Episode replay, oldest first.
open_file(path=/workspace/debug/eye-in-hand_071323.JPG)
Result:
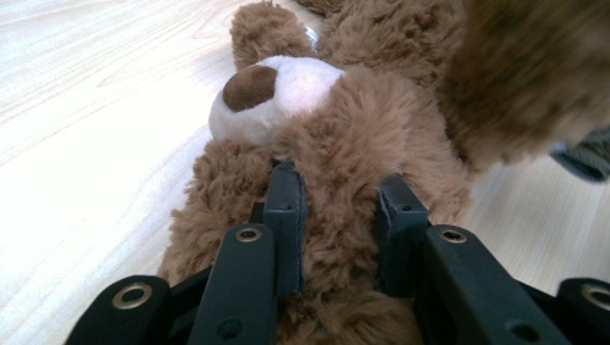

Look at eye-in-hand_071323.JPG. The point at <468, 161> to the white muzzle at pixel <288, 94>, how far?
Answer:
Roughly 3 inches in a straight line.
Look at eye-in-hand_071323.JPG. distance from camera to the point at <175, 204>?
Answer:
Roughly 7 inches.
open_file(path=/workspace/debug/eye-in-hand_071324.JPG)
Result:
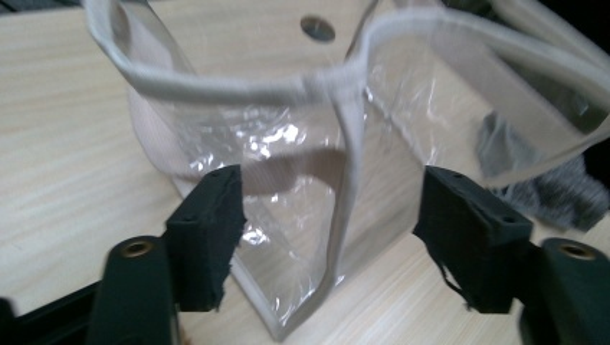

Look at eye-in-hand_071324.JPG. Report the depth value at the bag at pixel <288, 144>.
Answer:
Somewhere near 12 inches.
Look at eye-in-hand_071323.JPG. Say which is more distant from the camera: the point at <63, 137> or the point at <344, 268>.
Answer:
The farther one is the point at <63, 137>.
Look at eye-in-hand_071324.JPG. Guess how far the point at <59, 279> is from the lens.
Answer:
The camera is 8 inches from the point at <59, 279>.
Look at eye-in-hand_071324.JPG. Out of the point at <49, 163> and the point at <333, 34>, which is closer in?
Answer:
The point at <49, 163> is in front.
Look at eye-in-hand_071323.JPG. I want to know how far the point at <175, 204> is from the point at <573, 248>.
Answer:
It comes to 12 inches.
